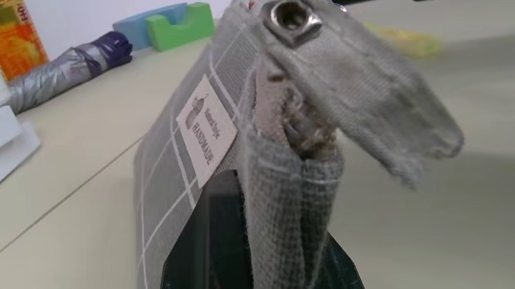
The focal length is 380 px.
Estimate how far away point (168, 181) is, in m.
0.160
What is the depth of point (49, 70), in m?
0.516
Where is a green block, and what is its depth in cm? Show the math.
Location: (196, 27)
Endpoints: (149, 36), (211, 17)
Size in the image = √((211 − 149)² + (36 − 17)²) = 65 px
True size ≈ 11.0 cm
Distance from the camera = focal length × true size / size in the image = 380 × 11.0 / 65 = 64.3 cm
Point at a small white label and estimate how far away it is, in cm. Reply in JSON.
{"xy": [207, 128], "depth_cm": 14.2}
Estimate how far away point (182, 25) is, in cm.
63.2
